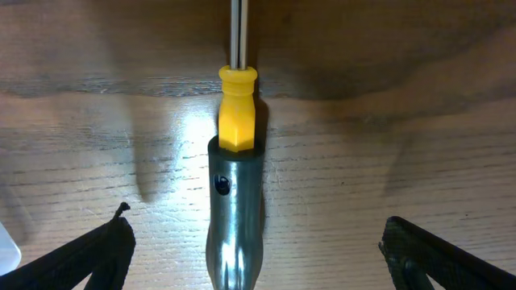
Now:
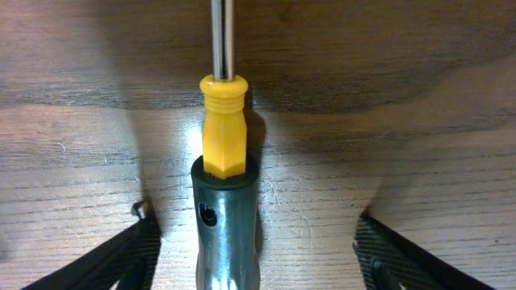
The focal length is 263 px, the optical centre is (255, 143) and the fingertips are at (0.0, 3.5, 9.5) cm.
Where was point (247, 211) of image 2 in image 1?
[255, 181]
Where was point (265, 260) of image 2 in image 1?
[267, 238]
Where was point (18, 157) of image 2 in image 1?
[52, 140]
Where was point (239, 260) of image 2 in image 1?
[246, 228]
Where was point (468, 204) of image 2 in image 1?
[439, 181]
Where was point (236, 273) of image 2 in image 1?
[244, 241]
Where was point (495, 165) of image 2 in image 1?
[459, 145]
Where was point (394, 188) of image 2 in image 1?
[378, 167]
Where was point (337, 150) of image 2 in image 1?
[330, 132]
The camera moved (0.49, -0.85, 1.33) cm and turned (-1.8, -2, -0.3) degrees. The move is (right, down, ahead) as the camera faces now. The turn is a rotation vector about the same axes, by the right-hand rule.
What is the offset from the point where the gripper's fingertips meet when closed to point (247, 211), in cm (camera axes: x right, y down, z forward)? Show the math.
Match in image 1: (255, 181)
Lens distortion: small
Corrected for the turn = (255, 181) rotated by (1.8, 2, 0.3) degrees = (264, 173)
Parallax in y = 173 - 211 = -38 px
Pixels from centre = 173 - 143 = 30 px
Depth = (focal length · move down - pixels from centre · move ahead) / parallax = (263 · (-0.85) - 30 · 1.33) / (-38) = (-223.55 - 39.9) / (-38) = -263.45 / (-38) = 6.9 cm
Right of the camera = (x - centre x) · depth / focal length = (247 - 255) · 6.9 / 263 = -0.2 cm
Down from the camera = (y - centre y) · depth / focal length = (211 - 143) · 6.9 / 263 = 1.8 cm
From the fingertips = (right, down, depth) - fingertips = (-0.2, 1.8, 6.9) - (0.0, 3.5, 9.5) = (-0.2, -1.7, -2.6) cm
Would the fingertips close on that exact spot? no
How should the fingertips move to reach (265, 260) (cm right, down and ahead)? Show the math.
Match in image 1: (267, 238)
Lens distortion: small
Corrected for the turn = (267, 238) rotated by (1.8, 2, 0.3) degrees = (276, 229)
Parallax in y = 229 - 260 = -31 px
Pixels from centre = 229 - 143 = 86 px
Depth = (focal length · move down - pixels from centre · move ahead) / parallax = (263 · (-0.85) - 86 · 1.33) / (-31) = (-223.55 - 114.38) / (-31) = -337.93 / (-31) = 10.9 cm
Right of the camera = (x - centre x) · depth / focal length = (265 - 255) · 10.9 / 263 = 0.4 cm
Down from the camera = (y - centre y) · depth / focal length = (260 - 143) · 10.9 / 263 = 4.8 cm
From the fingertips = (right, down, depth) - fingertips = (0.4, 4.8, 10.9) - (0.0, 3.5, 9.5) = (0.4, 1.3, 1.4) cm
Would the fingertips close on that exact spot? no
